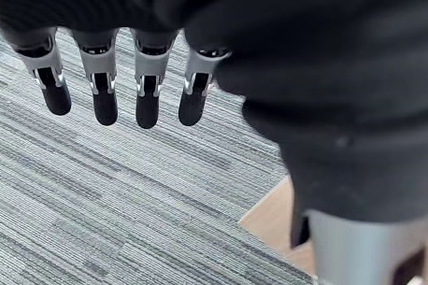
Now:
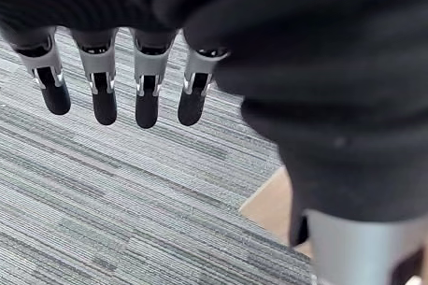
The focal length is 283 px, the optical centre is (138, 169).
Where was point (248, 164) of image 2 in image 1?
[251, 177]
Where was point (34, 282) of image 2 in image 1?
[21, 282]
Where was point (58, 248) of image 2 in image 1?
[49, 248]
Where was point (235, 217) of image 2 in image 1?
[235, 229]
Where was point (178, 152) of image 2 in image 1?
[180, 160]
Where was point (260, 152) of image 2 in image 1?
[264, 165]
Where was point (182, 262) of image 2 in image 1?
[176, 272]
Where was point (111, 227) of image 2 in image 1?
[106, 231]
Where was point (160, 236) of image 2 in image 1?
[155, 244]
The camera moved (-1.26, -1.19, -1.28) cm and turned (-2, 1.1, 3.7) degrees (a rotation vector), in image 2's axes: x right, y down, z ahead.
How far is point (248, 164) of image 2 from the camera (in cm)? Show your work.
Same point in image 1: (251, 177)
Lens distortion: small
With the camera's turn undone = (251, 177) rotated by (2, -1.1, -3.7) degrees = (245, 160)
Disparity in y = 160 - 164 = -4 px, too small to triangulate
Depth by eye ≈ 65.8 cm
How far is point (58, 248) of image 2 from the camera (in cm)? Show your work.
Same point in image 1: (49, 248)
Lens distortion: small
With the camera's turn undone = (49, 248) rotated by (2, -1.1, -3.7) degrees = (49, 244)
Disparity in x = 49 - 58 = -9 px, too small to triangulate
Depth by eye ≈ 56.1 cm
